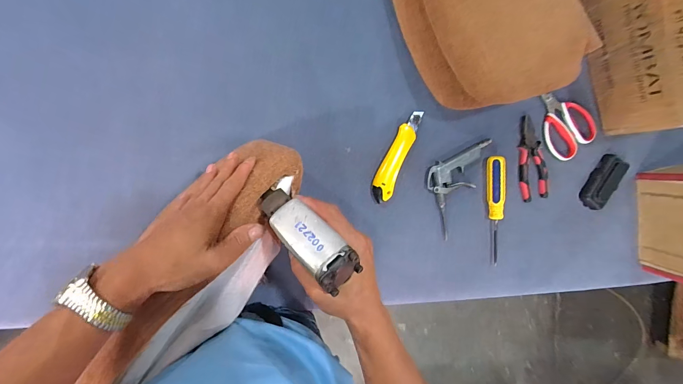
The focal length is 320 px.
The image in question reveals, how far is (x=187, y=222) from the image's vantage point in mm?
310

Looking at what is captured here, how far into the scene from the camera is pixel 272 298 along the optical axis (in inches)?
21.38

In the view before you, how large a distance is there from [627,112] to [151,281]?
76.7 cm

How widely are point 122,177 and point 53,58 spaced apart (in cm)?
19.5

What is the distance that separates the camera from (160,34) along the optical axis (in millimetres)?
496

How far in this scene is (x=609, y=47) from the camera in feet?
1.836

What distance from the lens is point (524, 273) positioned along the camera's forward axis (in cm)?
62.8

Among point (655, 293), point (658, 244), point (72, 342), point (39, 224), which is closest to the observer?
point (72, 342)

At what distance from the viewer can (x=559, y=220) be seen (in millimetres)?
624

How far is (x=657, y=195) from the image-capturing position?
639 millimetres

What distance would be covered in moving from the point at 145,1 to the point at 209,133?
216mm

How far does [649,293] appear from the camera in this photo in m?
1.578

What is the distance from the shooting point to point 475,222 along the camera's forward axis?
0.595 metres

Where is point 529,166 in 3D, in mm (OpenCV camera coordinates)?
(350, -47, 592)

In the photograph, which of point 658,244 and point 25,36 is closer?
point 25,36

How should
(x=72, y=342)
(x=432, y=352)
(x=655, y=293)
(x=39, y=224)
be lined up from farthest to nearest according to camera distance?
(x=655, y=293) → (x=432, y=352) → (x=39, y=224) → (x=72, y=342)

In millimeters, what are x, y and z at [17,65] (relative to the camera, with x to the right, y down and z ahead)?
(-468, -183, 461)

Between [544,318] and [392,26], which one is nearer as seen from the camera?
[392,26]

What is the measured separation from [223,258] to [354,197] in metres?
0.282

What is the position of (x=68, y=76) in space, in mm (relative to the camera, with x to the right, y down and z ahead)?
(-406, -172, 474)

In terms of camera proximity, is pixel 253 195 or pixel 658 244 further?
pixel 658 244

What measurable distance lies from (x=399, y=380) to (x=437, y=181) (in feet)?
1.117

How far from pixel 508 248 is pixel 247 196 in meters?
0.505
